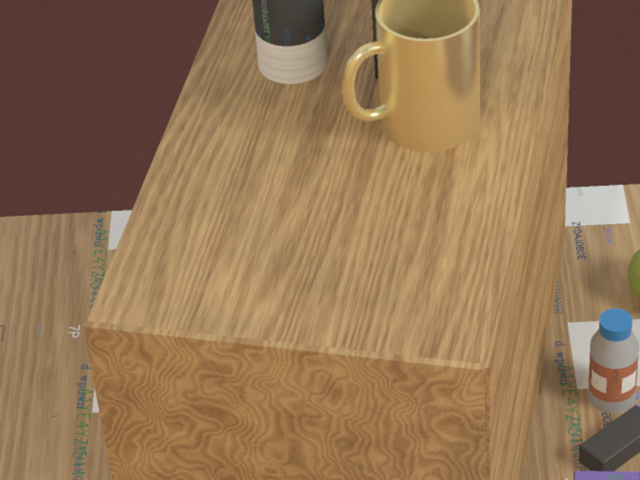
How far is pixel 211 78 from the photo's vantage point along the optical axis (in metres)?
1.758

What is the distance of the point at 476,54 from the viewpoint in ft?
5.356

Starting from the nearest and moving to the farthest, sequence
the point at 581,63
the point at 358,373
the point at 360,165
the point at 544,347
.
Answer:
the point at 358,373 → the point at 360,165 → the point at 544,347 → the point at 581,63

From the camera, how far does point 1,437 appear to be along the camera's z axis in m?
1.928

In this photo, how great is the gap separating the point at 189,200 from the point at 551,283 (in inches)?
18.54

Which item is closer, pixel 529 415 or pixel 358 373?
pixel 358 373

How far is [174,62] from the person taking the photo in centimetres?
353.5

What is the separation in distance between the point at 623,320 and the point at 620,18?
5.836 ft

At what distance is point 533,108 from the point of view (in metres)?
1.702

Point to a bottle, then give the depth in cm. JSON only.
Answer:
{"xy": [613, 363], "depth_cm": 186.1}

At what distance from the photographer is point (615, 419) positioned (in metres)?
1.868

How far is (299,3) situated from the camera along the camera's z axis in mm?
1692

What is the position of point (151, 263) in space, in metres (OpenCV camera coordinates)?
(-0.131, 0.018, 1.587)

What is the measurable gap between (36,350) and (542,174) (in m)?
0.561

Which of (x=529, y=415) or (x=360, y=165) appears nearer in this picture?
(x=360, y=165)

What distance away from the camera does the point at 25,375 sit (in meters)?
1.987

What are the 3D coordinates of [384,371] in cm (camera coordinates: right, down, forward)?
(4.8, 9.7, 150.3)

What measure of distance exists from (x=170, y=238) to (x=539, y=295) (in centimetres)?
40.0
